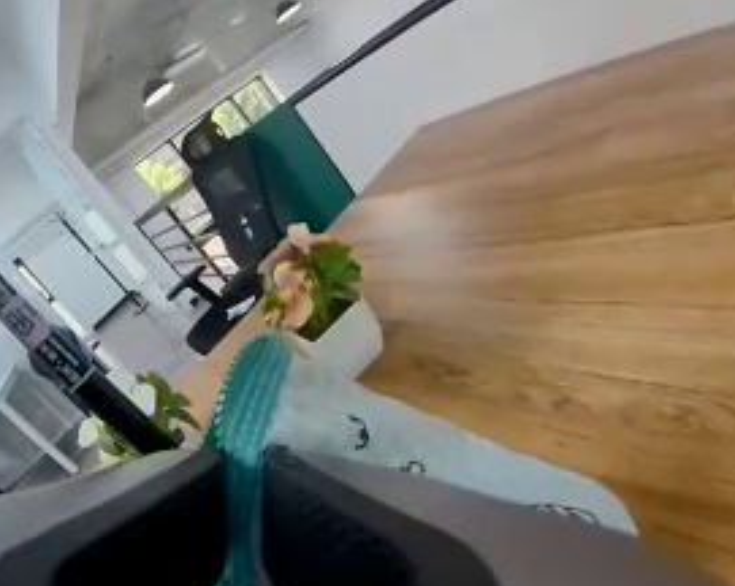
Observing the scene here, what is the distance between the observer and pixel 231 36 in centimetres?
515.4

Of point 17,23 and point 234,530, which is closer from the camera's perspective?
point 234,530

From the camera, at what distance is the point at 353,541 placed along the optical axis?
76 millimetres

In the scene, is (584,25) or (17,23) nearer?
(584,25)

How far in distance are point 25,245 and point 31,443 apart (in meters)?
1.89

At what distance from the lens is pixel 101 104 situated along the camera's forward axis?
13.311 ft

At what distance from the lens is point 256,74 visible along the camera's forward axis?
554.7cm

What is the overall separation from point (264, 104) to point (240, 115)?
46.5 cm

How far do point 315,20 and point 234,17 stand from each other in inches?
61.33

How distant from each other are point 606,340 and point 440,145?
22.80 inches

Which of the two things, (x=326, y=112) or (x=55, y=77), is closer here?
(x=326, y=112)

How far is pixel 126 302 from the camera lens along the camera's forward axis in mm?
3688

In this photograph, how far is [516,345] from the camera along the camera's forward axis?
338 millimetres

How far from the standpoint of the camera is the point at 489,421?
0.981 ft

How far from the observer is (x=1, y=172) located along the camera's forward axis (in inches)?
102.90

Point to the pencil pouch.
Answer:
[443,438]

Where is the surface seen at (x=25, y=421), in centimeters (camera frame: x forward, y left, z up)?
(196.3, 207.9, -90.1)

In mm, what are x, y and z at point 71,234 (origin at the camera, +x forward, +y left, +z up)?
(3240, 2829, 530)
